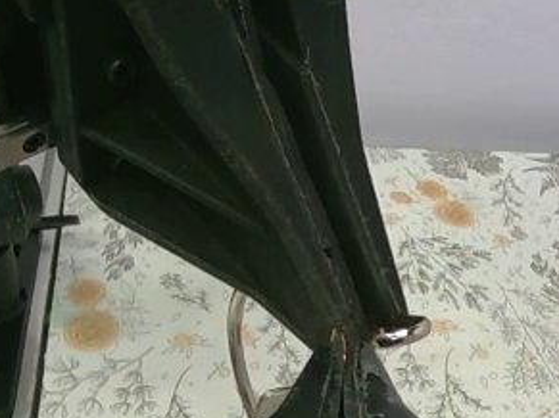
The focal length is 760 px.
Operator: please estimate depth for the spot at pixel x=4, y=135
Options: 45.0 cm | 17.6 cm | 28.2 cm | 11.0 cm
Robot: 17.6 cm
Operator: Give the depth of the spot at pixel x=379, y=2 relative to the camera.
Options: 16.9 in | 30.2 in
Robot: 30.2 in
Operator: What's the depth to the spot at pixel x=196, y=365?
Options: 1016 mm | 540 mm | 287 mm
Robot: 540 mm
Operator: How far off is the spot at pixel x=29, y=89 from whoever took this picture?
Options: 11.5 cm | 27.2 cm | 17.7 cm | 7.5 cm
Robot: 17.7 cm
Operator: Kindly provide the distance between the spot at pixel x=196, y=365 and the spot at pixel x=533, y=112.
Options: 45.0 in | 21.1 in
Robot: 21.1 in
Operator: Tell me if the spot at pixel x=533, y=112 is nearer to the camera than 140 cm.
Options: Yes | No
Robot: Yes
